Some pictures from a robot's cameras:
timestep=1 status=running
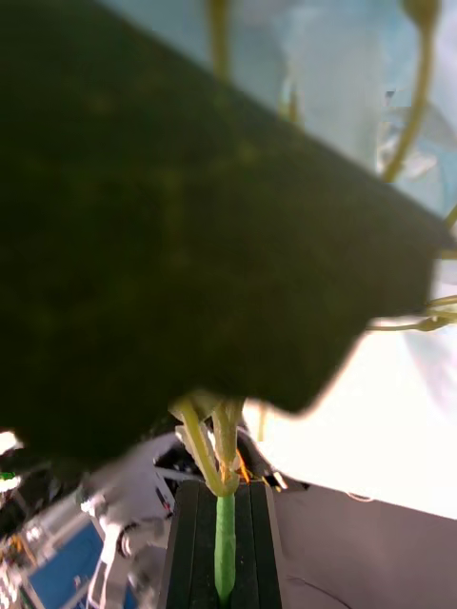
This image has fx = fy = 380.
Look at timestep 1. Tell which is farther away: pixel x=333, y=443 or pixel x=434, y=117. Pixel x=333, y=443.
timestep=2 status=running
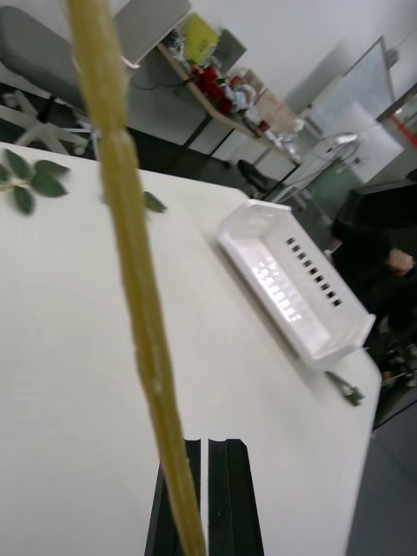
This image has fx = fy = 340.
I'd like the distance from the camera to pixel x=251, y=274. Around 0.704 m.
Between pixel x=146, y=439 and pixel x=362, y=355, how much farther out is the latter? Around 0.621 m.
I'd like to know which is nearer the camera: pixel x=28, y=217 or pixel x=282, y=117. Pixel x=28, y=217.
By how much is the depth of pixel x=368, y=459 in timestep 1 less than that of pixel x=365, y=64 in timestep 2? 3.019 m.
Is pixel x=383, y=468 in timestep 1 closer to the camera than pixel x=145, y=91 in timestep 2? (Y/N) Y.
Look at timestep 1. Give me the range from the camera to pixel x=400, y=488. Around 0.339 m.
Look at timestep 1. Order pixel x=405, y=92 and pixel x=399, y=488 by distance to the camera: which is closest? Pixel x=405, y=92.
